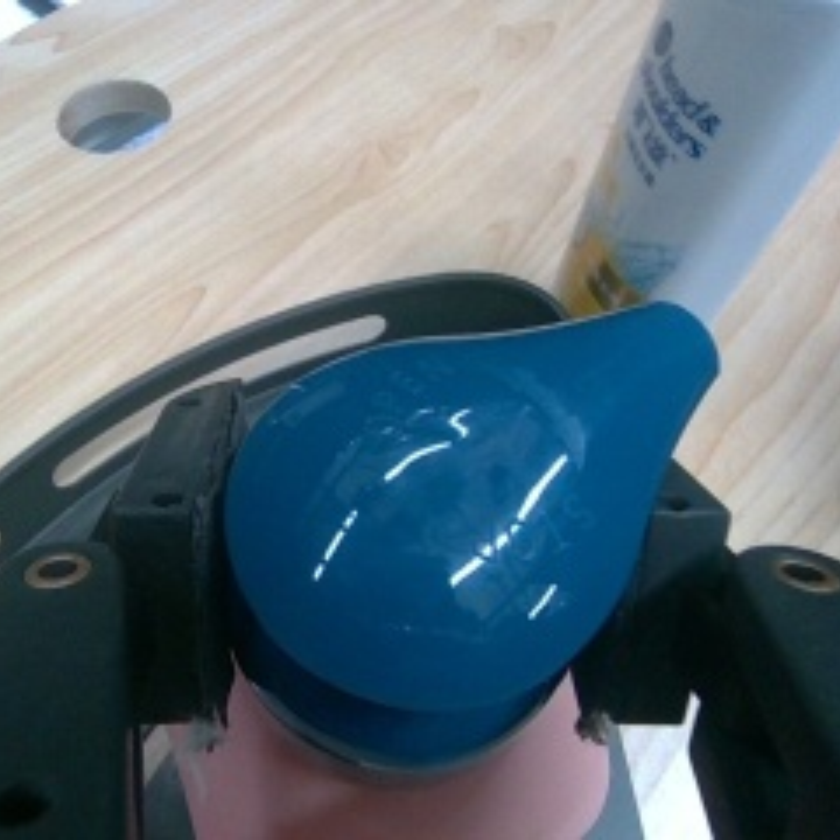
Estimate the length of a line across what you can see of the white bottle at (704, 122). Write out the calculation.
Actual span ≈ 4.5 cm
Edge pixels: (636, 74), (799, 189)
Apparent span = √((799 − 636)² + (189 − 74)²) = 199 px
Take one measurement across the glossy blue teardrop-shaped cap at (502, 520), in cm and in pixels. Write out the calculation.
Actual span ≈ 4.5 cm
Edge pixels: (231, 562), (653, 497)
Apparent span = √((653 − 231)² + (562 − 497)²) = 427 px
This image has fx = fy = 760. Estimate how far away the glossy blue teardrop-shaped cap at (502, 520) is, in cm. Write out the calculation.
Depth = focal length × actual span / apparent span = 760 × 4.5 / 427 = 8.0 cm
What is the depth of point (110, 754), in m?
0.052
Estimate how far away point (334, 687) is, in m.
0.078
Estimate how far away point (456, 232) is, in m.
0.297
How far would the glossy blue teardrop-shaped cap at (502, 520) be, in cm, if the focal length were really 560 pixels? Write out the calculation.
Depth = focal length × actual span / apparent span = 560 × 4.5 / 427 = 5.9 cm
